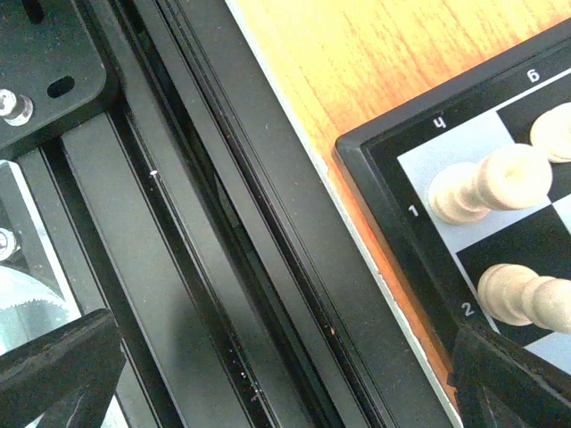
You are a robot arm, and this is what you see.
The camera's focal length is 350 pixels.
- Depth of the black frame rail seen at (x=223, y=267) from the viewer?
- 124mm
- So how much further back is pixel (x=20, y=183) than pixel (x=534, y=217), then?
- 31mm
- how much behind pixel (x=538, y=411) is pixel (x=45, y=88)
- 64mm
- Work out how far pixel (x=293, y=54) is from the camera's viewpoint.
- 127mm
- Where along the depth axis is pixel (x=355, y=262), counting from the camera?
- 140mm
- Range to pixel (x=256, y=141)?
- 149mm
